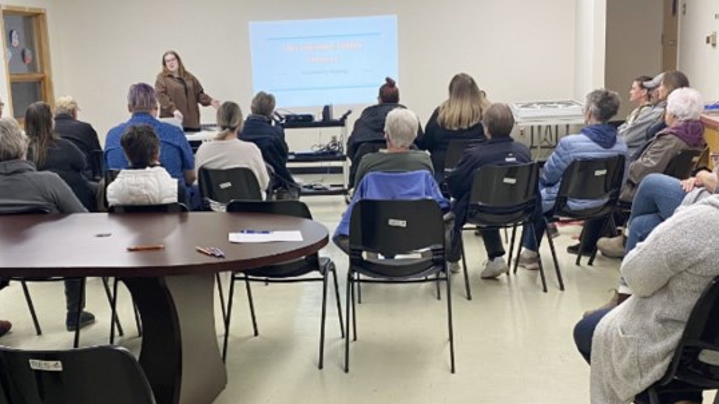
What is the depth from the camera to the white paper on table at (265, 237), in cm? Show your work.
Edges: (228, 237), (302, 236)
Real span across the view ≈ 28.1 cm
Apparent span = √((302 − 228)² + (237 − 236)²) = 74 px
Focal length ≈ 760 px
Depth = focal length × real span / apparent span = 760 × 28.1 / 74 = 288.6 cm
